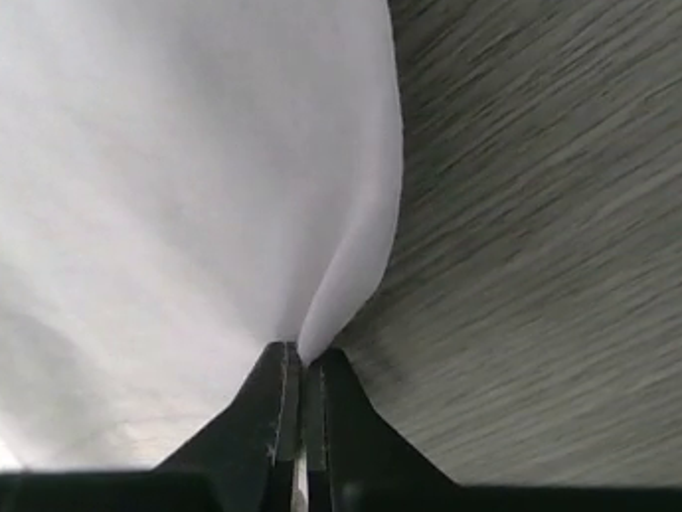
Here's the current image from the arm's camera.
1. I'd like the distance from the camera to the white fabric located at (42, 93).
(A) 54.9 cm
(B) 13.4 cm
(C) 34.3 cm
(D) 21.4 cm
B
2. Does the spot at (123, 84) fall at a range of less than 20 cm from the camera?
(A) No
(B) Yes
B
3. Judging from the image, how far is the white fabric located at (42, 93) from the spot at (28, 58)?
0.6 cm
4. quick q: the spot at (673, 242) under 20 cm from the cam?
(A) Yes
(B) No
A
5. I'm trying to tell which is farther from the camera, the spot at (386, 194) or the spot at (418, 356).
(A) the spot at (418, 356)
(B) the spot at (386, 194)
A
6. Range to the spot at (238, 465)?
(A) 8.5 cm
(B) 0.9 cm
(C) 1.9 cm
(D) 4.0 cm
A
